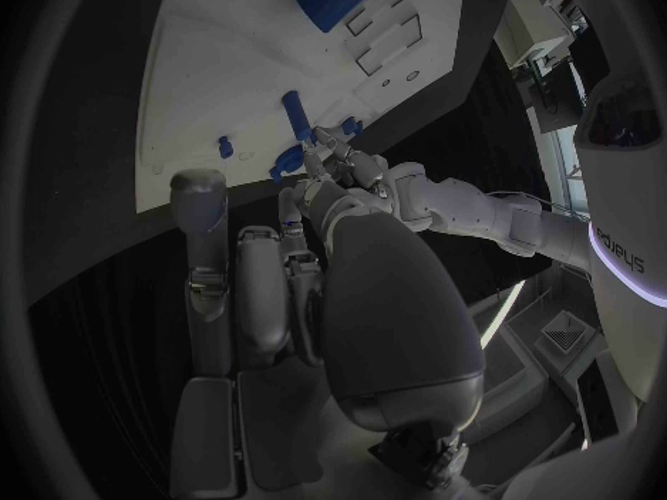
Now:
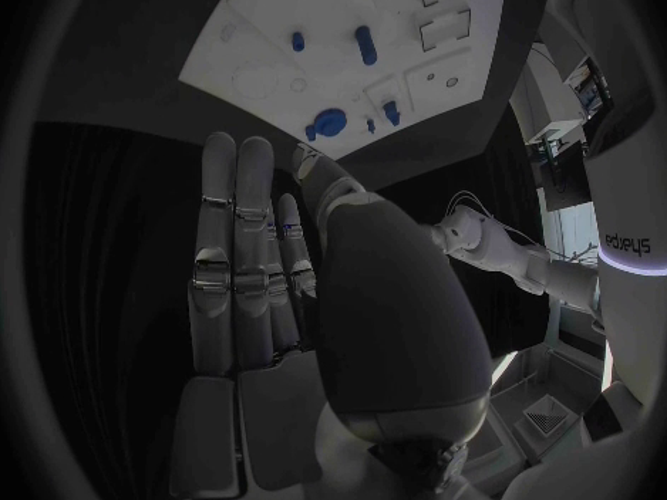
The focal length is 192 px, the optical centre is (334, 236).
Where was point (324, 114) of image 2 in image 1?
[283, 155]
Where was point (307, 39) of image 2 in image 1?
[233, 136]
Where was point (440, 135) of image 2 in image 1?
[412, 111]
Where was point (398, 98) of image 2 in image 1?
[355, 112]
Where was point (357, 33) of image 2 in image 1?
[284, 100]
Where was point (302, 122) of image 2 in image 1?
[264, 169]
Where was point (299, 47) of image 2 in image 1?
[228, 153]
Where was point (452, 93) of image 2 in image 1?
[416, 82]
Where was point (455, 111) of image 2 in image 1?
[424, 89]
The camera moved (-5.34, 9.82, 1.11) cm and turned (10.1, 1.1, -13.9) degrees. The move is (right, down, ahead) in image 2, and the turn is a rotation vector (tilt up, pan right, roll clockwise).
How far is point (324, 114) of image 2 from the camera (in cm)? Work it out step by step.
Match in image 1: (283, 155)
Lens distortion: too large to triangulate
Depth ≈ 30.0 cm
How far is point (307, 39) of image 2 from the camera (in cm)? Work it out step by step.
Match in image 1: (233, 136)
Lens distortion: too large to triangulate
Depth ≈ 16.5 cm
